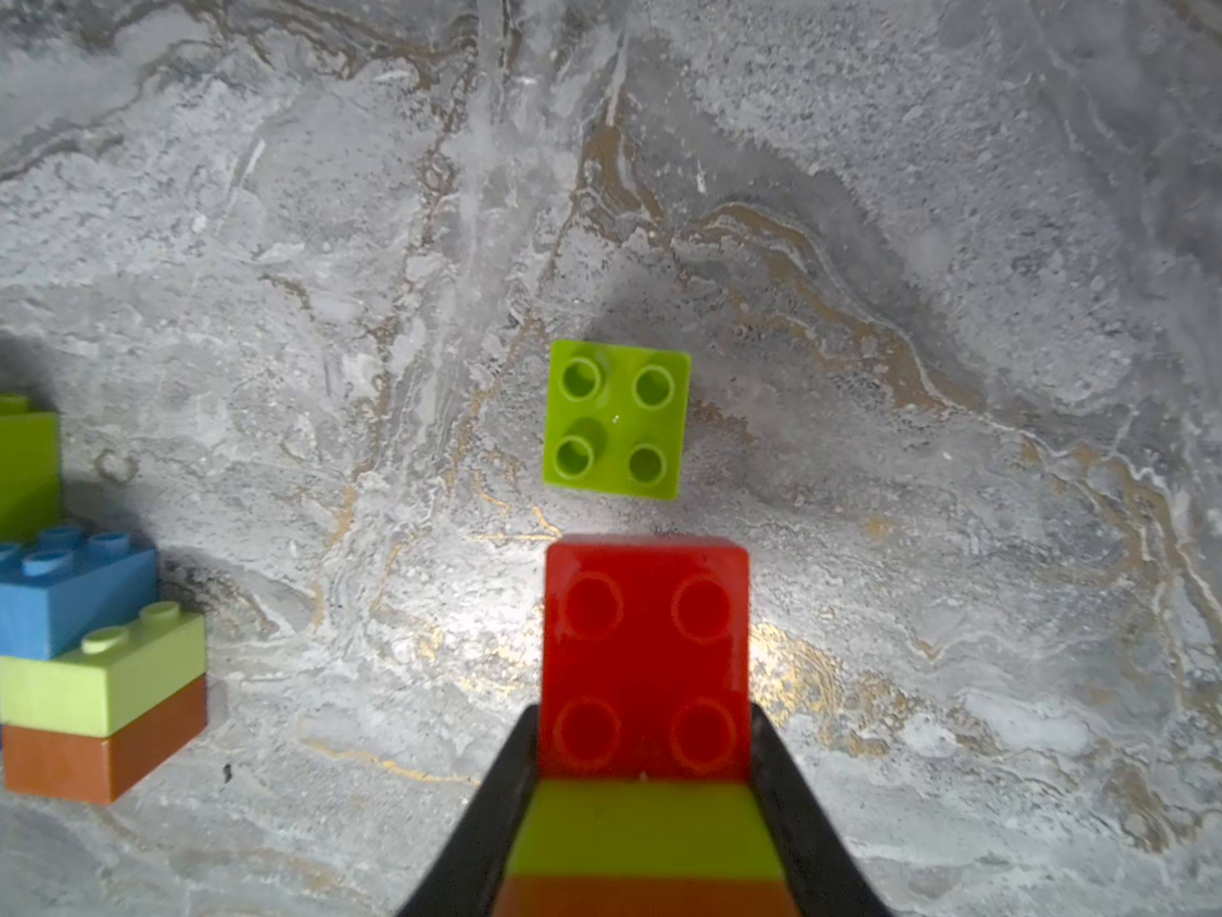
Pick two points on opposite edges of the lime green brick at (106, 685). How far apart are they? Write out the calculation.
True size ~ 2.6 cm
Edge pixels: (89, 634), (120, 727)
Size in the image = sqrt((120 - 89)**2 + (727 - 634)**2) = 98 px
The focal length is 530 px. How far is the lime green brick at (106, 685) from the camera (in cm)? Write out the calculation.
Distance from the camera = focal length * true size / size in the image = 530 * 2.6 / 98 = 14.1 cm
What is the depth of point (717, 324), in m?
0.153
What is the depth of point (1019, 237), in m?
0.147
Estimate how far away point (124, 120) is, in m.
0.155
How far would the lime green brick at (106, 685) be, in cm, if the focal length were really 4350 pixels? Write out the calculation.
Distance from the camera = focal length * true size / size in the image = 4350 * 2.6 / 98 = 115.4 cm
